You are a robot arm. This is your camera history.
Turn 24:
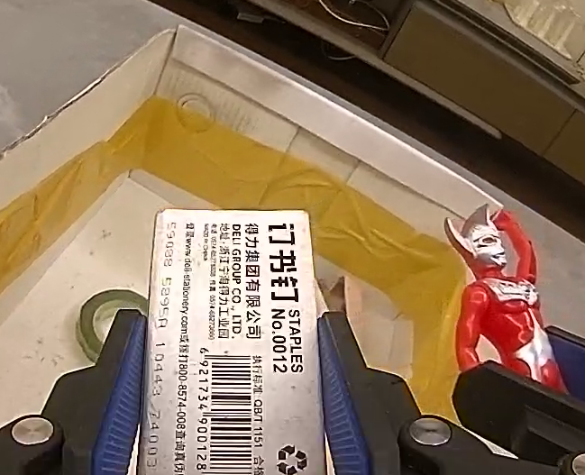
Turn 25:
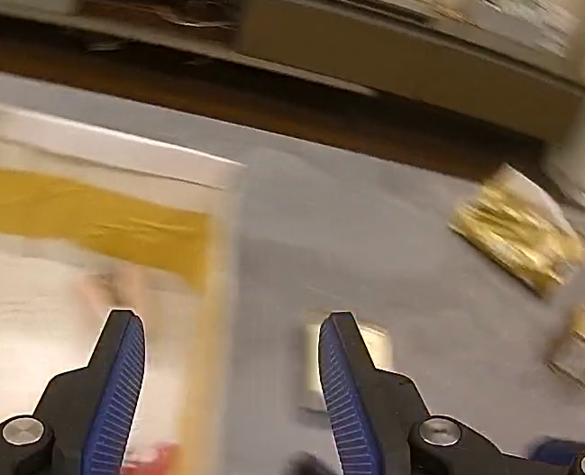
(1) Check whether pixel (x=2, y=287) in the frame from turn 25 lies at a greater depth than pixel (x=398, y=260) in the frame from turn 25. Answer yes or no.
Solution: no
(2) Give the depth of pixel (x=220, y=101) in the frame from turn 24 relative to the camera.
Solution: Its depth is about 31.4 cm.
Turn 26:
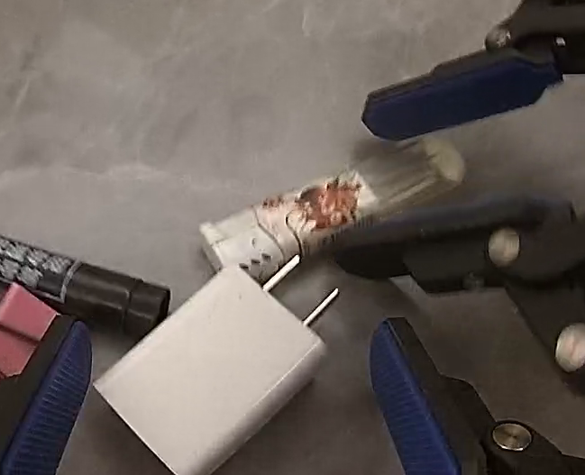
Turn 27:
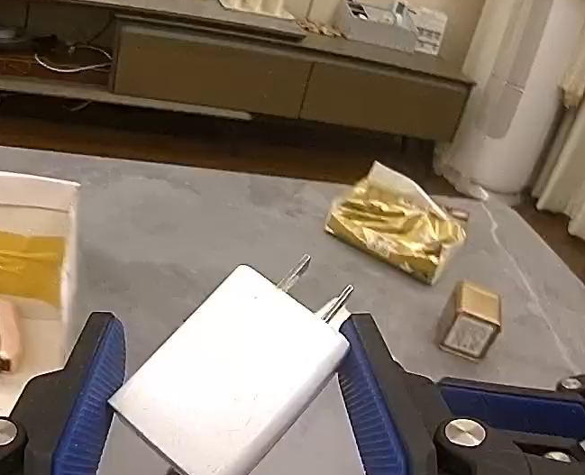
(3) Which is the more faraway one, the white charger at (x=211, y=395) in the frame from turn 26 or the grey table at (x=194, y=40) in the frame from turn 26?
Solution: The grey table is further away.
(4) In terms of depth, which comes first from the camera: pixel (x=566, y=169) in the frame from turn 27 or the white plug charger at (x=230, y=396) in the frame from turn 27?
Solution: The white plug charger at (x=230, y=396) in the frame from turn 27 is closer to the camera.
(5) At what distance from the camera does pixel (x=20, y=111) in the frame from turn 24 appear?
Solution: Looks like 36.7 cm.
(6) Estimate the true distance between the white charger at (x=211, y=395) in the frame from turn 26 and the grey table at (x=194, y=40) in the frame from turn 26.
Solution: Best guess: 13.5 cm.
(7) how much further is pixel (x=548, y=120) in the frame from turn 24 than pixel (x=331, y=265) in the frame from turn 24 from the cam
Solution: 110.3 cm farther.
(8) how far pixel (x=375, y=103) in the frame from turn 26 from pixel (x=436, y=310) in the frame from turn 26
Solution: About 6.2 cm.
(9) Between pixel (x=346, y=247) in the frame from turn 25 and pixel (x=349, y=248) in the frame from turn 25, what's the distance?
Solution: Roughly 0.3 cm.
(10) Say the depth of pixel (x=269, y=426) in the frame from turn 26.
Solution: About 12.6 cm.
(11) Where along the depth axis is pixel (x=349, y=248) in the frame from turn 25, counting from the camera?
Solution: The depth is 50.7 cm.
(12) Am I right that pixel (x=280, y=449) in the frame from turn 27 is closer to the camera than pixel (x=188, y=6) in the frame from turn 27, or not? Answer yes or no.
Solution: yes
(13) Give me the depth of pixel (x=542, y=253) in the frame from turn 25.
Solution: I'd estimate 53.6 cm.
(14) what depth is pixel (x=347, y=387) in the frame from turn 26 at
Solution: The depth is 13.4 cm.
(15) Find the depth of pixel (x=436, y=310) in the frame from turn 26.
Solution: It's 14.7 cm away.
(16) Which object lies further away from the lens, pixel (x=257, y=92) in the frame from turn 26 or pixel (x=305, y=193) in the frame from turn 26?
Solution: Pixel (x=257, y=92) in the frame from turn 26 is deeper.
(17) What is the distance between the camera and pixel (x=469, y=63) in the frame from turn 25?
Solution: Roughly 154.1 cm from the viewpoint.
